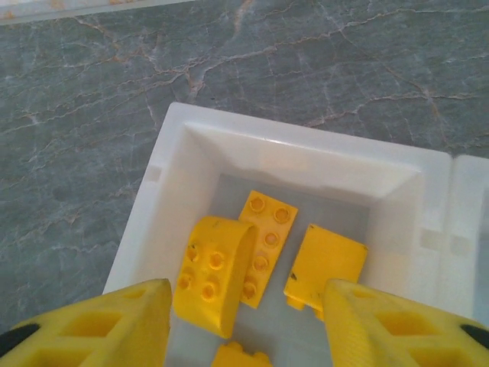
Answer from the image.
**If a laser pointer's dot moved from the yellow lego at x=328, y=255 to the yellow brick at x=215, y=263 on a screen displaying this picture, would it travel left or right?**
Left

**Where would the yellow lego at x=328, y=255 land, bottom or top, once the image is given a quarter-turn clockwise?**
Bottom

